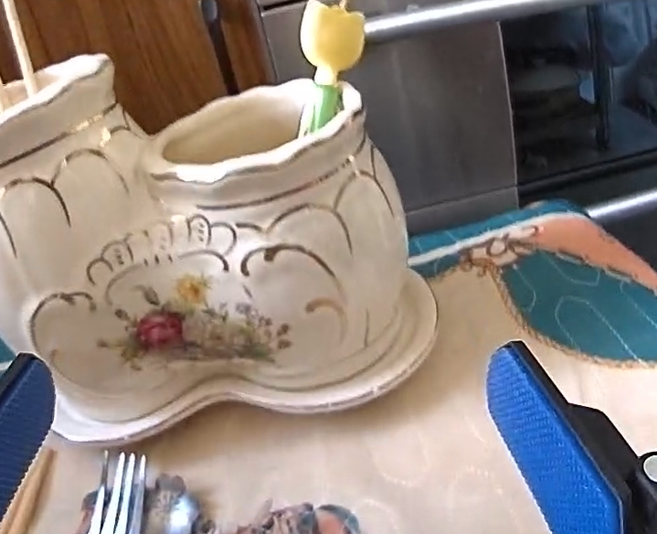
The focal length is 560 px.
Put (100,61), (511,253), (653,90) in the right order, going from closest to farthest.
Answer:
(100,61) → (511,253) → (653,90)

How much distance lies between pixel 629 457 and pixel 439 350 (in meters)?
0.169

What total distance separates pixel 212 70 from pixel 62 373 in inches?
12.57

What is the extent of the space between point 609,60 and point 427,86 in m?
0.190

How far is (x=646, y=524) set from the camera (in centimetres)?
6.5

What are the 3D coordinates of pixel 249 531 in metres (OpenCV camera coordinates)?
(-0.026, 0.097, 0.187)

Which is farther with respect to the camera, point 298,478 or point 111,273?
point 298,478

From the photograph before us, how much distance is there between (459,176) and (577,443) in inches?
17.86

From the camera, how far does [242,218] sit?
171 millimetres

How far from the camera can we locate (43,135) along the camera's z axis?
15.8 centimetres

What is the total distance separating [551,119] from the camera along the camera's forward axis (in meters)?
0.494

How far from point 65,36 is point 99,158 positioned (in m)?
0.320

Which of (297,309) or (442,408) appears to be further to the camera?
(442,408)

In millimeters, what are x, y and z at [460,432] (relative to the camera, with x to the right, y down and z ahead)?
(51, 64, 205)

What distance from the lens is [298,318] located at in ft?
0.608

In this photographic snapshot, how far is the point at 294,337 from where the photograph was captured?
19.2cm

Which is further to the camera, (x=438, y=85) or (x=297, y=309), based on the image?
(x=438, y=85)

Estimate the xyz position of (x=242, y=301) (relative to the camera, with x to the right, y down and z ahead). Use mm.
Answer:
(-28, 11, 182)

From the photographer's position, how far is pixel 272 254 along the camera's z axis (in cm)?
17.3

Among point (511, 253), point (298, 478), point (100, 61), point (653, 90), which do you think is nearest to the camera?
point (100, 61)

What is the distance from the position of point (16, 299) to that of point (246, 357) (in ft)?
0.279

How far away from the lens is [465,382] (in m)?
0.226

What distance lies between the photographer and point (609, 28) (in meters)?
0.445
